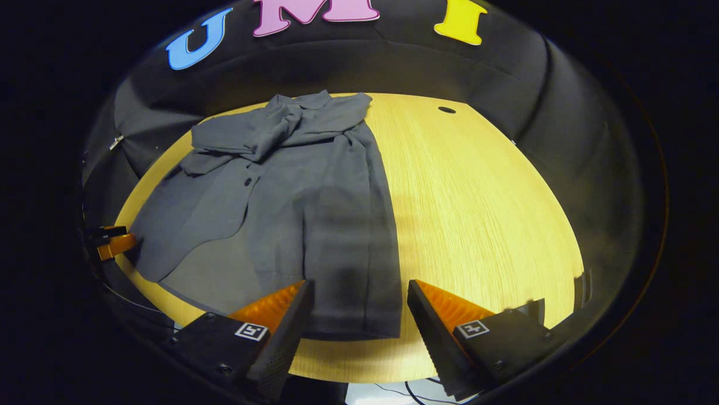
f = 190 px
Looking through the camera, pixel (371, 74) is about 465 mm away.
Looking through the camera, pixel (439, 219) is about 198 mm away.
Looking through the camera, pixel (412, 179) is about 243 mm away.
